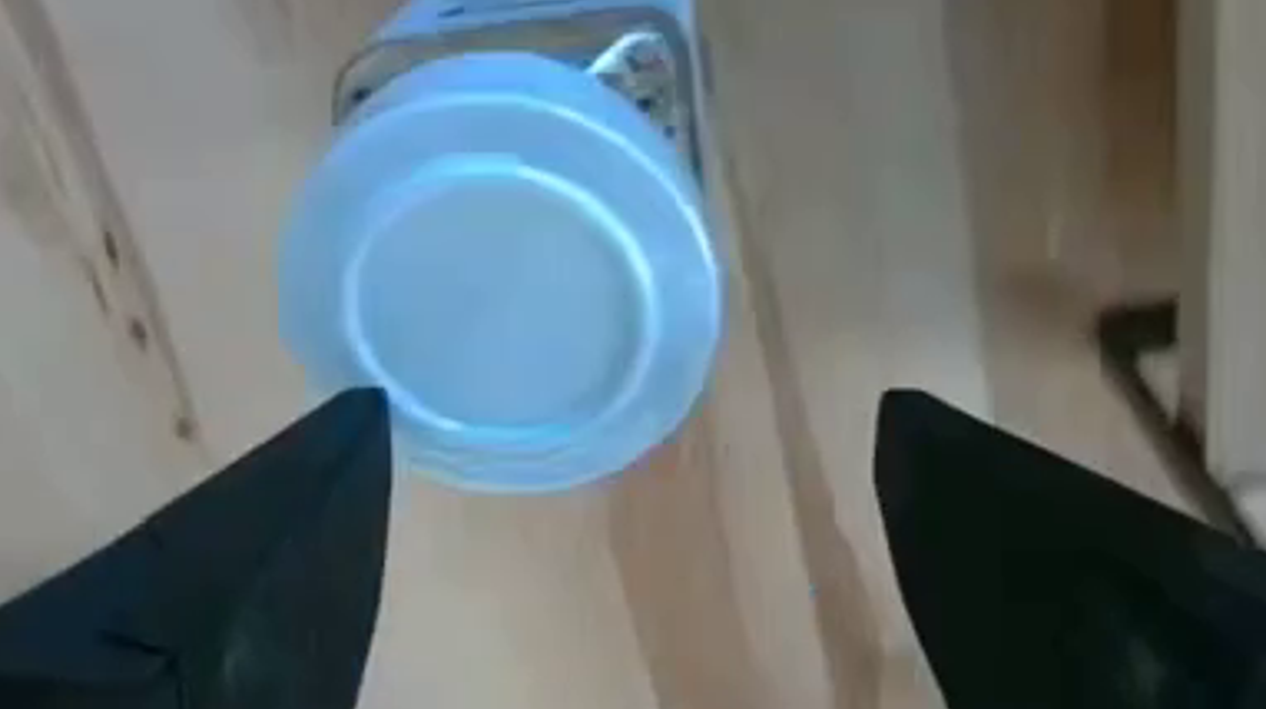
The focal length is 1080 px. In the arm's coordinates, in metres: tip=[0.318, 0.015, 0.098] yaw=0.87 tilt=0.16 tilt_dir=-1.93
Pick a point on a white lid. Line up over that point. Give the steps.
White lid: at (502, 296)
Spot straight below the gripper: (641, 432)
Gap right in the picture ≈ -0.013 m
Gap up in the picture ≈ 0.015 m
Picture right, in the arm's axes = (cos(yaw), sin(yaw)) = (cos(0.87), sin(0.87)) = (0.645, 0.764)
Picture up, in the arm's axes = (-sin(yaw), cos(yaw)) = (-0.764, 0.645)
Move = gap right · picture right + gap up · picture up = -0.013 · (0.645, 0.764) + 0.015 · (-0.764, 0.645) = (-0.020, 0.000) m
Goal = tip + move = (0.318, 0.015) + (-0.020, 0.000) = (0.298, 0.015) m
Distance to move = √((-0.020)² + 0.000²) = 0.02000 m
Lined up to begin with (within 0.02 m)? 0.02000 ≥ 0.02, so no
